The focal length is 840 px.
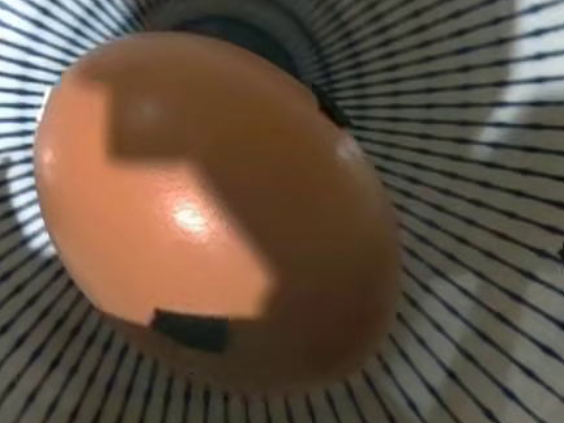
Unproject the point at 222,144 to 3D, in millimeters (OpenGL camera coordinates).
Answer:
(-7, 8, -97)

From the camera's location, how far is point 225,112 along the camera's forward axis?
9.8cm

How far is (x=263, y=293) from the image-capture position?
0.10 metres

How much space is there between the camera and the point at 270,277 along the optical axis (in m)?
0.10

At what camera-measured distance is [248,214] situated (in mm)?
98

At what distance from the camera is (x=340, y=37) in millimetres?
145

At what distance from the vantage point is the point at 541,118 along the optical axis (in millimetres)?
153

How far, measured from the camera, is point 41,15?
0.12 meters

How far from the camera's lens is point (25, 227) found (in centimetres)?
13.4

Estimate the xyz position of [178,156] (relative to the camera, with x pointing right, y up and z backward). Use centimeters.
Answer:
(-1.2, 0.6, -9.7)

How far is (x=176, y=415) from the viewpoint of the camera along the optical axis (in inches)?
5.77

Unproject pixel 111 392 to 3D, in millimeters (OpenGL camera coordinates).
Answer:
(-29, -31, -142)
